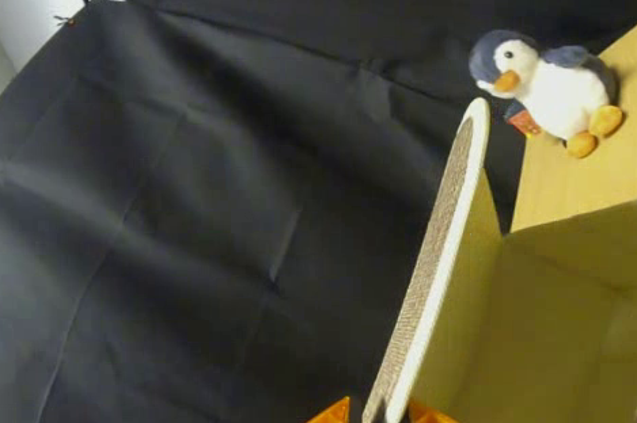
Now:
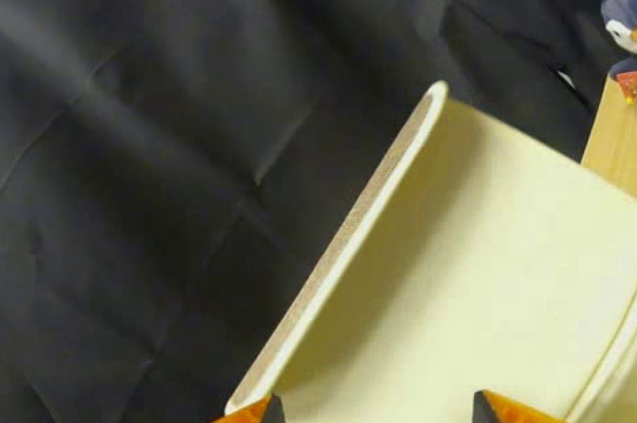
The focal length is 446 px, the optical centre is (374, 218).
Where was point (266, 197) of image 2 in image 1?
[282, 289]
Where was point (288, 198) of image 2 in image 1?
[302, 284]
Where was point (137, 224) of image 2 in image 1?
[187, 326]
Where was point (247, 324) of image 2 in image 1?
[293, 391]
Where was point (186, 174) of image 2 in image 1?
[216, 280]
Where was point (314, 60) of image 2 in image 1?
[293, 167]
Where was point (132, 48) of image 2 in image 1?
[146, 189]
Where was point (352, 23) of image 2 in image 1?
[316, 128]
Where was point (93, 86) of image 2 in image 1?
[124, 224]
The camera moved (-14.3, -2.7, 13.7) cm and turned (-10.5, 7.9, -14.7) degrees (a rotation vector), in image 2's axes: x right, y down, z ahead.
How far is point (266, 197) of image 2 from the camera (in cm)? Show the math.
Same point in image 1: (282, 289)
Lens distortion: too large to triangulate
Depth by eye ≈ 74.9 cm
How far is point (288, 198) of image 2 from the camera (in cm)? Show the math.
Same point in image 1: (302, 284)
Lens distortion: too large to triangulate
Depth by eye ≈ 76.4 cm
